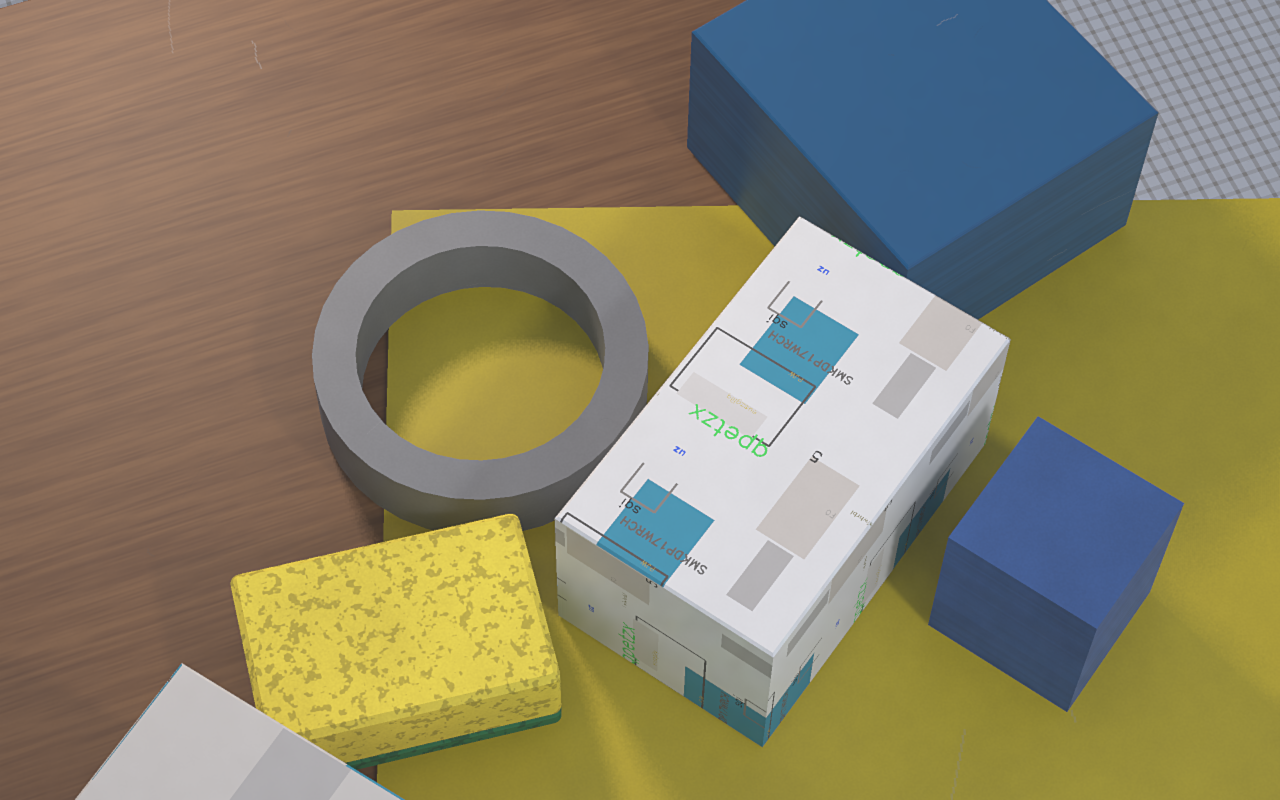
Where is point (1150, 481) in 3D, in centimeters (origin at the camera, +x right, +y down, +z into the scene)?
(15.7, 2.5, 85.3)

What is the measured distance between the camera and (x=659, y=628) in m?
0.787

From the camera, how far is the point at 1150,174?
5.898 feet

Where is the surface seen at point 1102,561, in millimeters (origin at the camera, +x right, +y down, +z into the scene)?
(129, 45, 775)

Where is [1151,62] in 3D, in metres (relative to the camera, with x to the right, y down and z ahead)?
(0.339, -0.224, 1.842)

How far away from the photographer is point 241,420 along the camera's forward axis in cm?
86.2

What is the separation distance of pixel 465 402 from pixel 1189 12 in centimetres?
111.6

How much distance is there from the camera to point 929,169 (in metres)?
0.832

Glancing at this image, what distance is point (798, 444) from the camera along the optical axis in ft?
2.574

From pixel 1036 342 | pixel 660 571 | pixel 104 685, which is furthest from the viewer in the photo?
pixel 1036 342

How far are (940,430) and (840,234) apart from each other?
85 millimetres

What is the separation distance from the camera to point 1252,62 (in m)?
1.843

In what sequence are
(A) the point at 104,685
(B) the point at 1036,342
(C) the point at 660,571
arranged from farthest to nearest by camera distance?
(B) the point at 1036,342, (A) the point at 104,685, (C) the point at 660,571

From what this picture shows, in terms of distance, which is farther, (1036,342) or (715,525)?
(1036,342)

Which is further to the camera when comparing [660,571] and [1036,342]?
[1036,342]

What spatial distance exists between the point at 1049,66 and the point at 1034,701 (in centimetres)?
19.4

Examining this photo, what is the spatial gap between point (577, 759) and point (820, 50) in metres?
0.229

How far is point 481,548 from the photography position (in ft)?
2.637

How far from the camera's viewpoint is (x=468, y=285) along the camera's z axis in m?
0.884

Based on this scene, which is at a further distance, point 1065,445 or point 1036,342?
point 1036,342

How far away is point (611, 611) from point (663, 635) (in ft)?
0.063

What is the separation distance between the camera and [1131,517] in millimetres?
781

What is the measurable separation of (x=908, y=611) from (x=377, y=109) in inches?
9.78
